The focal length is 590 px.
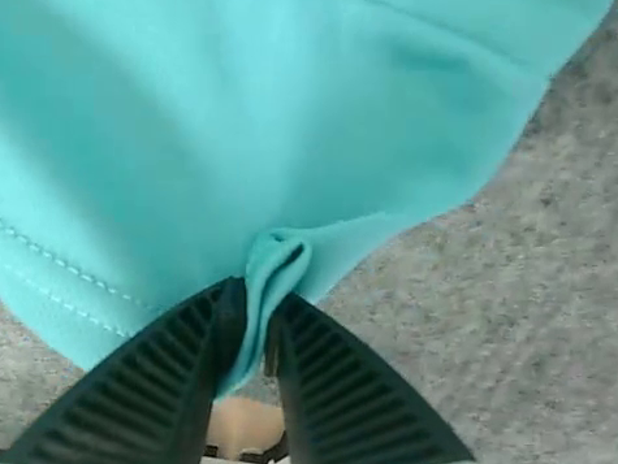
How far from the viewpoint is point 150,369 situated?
0.100 meters

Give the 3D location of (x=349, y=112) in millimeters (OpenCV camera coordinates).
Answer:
(10, -29, 140)

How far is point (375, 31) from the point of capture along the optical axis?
130 millimetres

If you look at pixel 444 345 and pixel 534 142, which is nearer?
pixel 534 142

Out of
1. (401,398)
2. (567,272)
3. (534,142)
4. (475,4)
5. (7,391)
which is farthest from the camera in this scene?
(7,391)

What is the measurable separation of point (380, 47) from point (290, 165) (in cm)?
3.7

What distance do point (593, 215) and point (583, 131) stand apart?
0.026 m

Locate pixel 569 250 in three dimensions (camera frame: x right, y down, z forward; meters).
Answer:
(0.074, 0.005, 0.170)

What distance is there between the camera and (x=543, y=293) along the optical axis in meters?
0.179

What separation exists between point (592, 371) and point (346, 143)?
0.387ft

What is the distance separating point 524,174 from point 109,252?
0.375 feet

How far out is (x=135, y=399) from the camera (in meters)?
0.094

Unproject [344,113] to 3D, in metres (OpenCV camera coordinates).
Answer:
(0.008, -0.029, 0.140)

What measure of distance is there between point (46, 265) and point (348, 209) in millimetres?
86

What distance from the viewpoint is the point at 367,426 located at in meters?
0.090

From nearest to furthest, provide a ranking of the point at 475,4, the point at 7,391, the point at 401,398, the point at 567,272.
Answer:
1. the point at 401,398
2. the point at 475,4
3. the point at 567,272
4. the point at 7,391

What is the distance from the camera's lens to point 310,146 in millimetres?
145

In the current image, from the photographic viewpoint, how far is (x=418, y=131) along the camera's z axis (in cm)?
14.1

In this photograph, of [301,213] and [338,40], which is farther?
[301,213]

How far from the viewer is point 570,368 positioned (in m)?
0.196

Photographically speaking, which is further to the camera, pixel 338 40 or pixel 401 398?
pixel 338 40

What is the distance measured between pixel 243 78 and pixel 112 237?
58 millimetres

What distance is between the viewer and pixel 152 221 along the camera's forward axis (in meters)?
0.159
